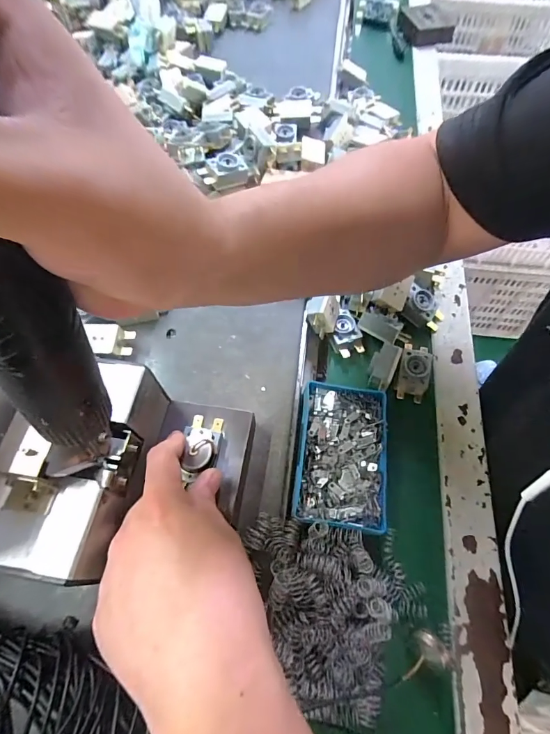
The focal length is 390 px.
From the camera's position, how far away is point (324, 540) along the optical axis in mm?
280

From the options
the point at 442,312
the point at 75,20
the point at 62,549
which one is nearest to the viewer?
the point at 62,549

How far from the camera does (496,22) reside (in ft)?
3.408

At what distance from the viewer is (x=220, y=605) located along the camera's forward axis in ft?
0.533

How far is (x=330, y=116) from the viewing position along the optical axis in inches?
18.62

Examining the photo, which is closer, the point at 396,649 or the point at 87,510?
the point at 87,510

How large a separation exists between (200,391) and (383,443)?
0.155 meters

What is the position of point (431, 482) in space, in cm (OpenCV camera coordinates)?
(16.1, 11.9, 39.8)

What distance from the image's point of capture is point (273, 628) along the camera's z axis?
0.250m

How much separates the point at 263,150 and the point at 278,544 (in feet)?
1.223

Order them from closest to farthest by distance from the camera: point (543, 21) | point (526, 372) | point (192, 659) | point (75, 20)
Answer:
point (192, 659) → point (526, 372) → point (75, 20) → point (543, 21)

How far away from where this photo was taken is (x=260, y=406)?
32.1 centimetres

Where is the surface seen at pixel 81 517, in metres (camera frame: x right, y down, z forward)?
(-0.108, 0.084, 0.216)

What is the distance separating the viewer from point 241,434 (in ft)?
0.940

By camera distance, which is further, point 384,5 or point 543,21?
point 543,21

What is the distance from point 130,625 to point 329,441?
19.5 cm

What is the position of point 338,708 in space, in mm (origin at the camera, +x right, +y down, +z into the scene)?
(40, 216, 245)

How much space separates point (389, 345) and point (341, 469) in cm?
12.3

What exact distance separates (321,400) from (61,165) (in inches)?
10.85

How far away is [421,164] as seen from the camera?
0.237 metres

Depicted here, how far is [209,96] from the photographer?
47.9 centimetres

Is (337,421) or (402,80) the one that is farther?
(402,80)

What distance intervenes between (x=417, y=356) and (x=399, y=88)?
0.544 metres
